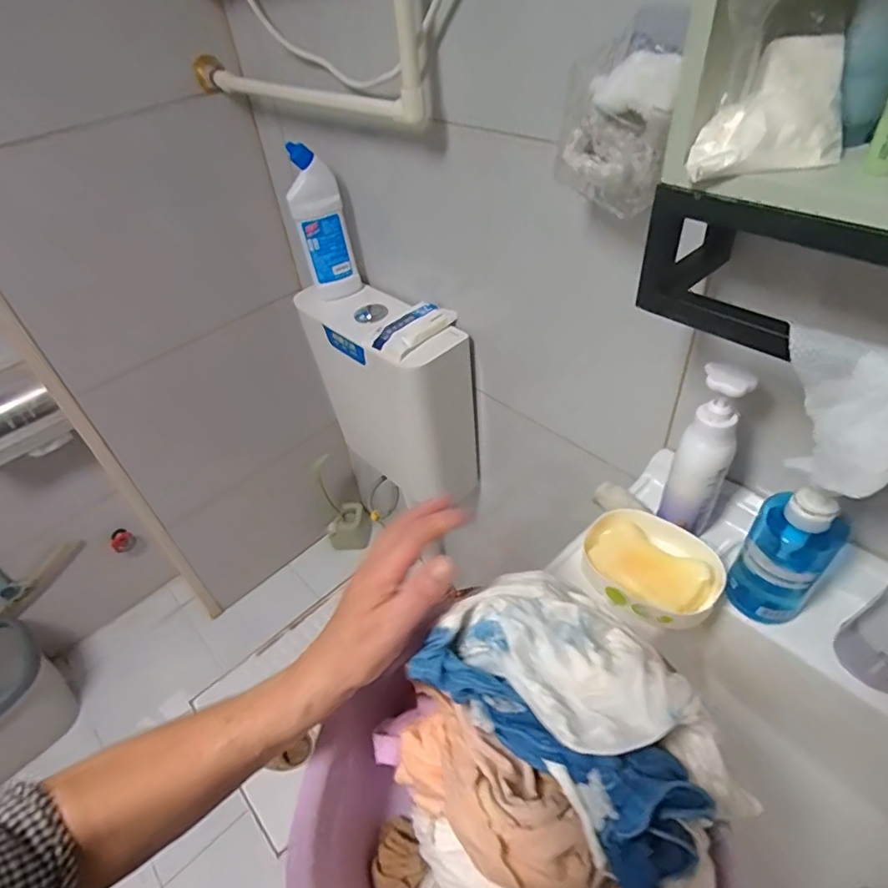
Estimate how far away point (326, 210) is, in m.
0.914
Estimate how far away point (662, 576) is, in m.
0.566
